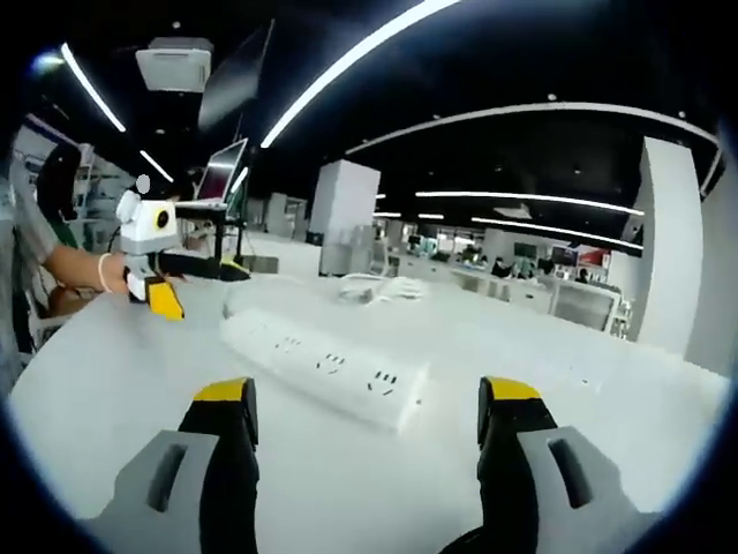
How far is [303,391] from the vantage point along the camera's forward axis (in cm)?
19.3

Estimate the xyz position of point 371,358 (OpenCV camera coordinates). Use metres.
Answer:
(0.004, 0.074, 0.210)

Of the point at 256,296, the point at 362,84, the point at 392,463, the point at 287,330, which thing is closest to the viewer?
the point at 392,463

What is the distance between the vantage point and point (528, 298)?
1.800 meters

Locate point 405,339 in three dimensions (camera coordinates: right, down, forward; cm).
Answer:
(5.6, 9.4, 34.3)

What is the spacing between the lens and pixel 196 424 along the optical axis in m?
0.060

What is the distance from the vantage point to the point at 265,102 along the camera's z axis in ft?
9.016

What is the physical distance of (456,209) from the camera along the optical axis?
17.048 ft

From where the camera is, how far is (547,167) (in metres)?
2.800

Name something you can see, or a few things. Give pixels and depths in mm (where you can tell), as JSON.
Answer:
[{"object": "strip", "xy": [323, 367], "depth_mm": 196}, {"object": "stand", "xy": [218, 216], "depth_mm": 739}, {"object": "coiled cable", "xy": [381, 289]}, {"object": "black cable", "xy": [456, 544]}]

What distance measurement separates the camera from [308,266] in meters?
2.189

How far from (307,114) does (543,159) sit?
377.8 cm

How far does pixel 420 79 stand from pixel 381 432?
3.091 m

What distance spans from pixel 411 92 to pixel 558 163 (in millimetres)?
2408

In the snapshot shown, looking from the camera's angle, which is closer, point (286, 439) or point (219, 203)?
point (286, 439)

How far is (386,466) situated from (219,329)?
24.8 cm

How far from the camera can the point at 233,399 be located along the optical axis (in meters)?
0.081

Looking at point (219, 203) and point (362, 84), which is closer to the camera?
point (219, 203)
